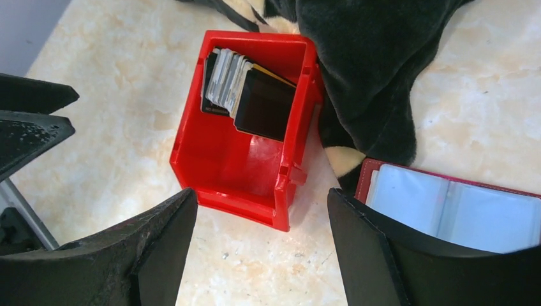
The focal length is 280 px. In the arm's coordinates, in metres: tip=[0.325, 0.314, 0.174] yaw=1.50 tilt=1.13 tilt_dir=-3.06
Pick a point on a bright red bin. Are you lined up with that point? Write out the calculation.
Bright red bin: at (243, 172)
Spot straight below the gripper: (312, 206)
Gap right in the picture ≈ -0.080 m
Gap up in the picture ≈ 0.040 m
Picture right, in the arm's axes = (cos(yaw), sin(yaw)) = (cos(1.50), sin(1.50)) = (0.071, 0.997)
Picture up, in the arm's axes = (-sin(yaw), cos(yaw)) = (-0.997, 0.071)
Move = gap right × picture right + gap up × picture up = -0.080 × (0.071, 0.997) + 0.040 × (-0.997, 0.071) = (-0.046, -0.077) m
Target = tip + move = (0.325, 0.314) + (-0.046, -0.077) = (0.279, 0.237) m
Length of the move = √((-0.046)² + (-0.077)²) = 0.090 m
Lined up (within 0.02 m)? 0.090 ≥ 0.02, so no
